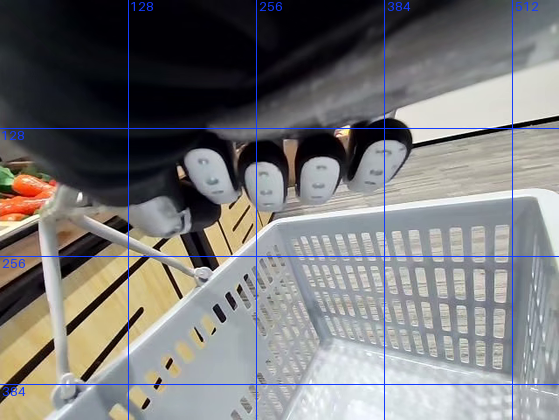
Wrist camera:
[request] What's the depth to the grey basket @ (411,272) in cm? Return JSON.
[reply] {"estimate_cm": 25.4}
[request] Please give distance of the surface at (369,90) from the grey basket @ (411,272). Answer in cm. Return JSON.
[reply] {"estimate_cm": 24.2}
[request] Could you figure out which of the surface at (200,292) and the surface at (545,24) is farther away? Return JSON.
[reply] {"estimate": "surface at (200,292)"}
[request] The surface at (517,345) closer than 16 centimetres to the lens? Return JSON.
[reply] {"estimate": false}
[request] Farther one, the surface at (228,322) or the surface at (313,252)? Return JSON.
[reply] {"estimate": "surface at (313,252)"}
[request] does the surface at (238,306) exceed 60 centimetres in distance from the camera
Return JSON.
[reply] {"estimate": false}
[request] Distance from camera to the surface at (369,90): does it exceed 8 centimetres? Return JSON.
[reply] {"estimate": false}
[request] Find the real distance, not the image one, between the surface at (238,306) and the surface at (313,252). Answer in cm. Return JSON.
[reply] {"estimate_cm": 10.8}
